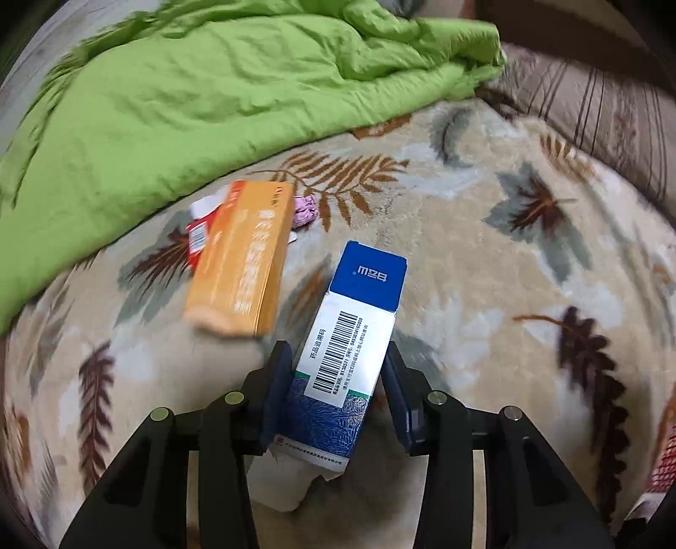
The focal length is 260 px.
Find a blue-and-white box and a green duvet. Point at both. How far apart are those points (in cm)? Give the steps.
Blue-and-white box: at (348, 338), depth ≈ 10.9 cm
Green duvet: at (193, 90), depth ≈ 26.0 cm
Gap across the image ≈ 37.2 cm
Depth gap = 26.0 - 10.9 = 15.1 cm
Straight-line distance = √(gap across the image² + depth gap²) = √(37.2² + 15.1²) = 40.1 cm
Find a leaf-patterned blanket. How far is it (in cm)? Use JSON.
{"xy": [538, 296], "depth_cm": 14.1}
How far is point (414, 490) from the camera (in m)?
0.093
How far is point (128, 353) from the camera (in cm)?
15.7
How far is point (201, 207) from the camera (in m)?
0.218
